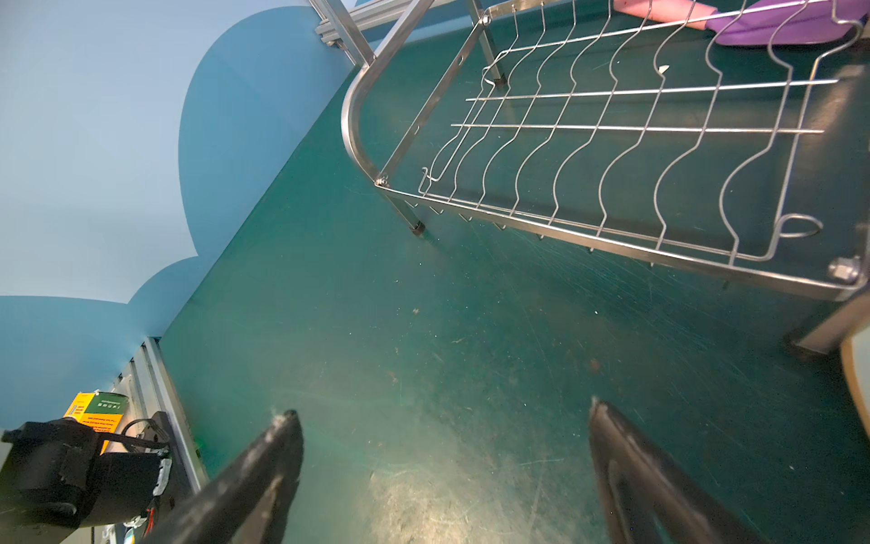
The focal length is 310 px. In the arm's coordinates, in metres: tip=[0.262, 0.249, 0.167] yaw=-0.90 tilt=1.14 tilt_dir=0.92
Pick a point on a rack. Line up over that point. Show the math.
Rack: at (563, 133)
Spot straight below the gripper: (540, 452)
Offset right in the image ≈ 0.078 m
Offset up in the image ≈ 0.265 m
Image right, in the arm's axes = (cos(yaw), sin(yaw)) = (cos(-0.90), sin(-0.90)) = (0.622, -0.783)
Image up, in the arm's axes = (-sin(yaw), cos(yaw)) = (0.783, 0.622)
Move = offset right × image right + offset up × image up = 0.078 × (0.622, -0.783) + 0.265 × (0.783, 0.622) = (0.256, 0.104) m
Goal = tip + move = (0.262, 0.249) + (0.256, 0.104) = (0.518, 0.353) m
Length of the move = √(0.256² + 0.104²) = 0.276 m
Lined up already (within 0.02 m)? 0.276 ≥ 0.02, so no
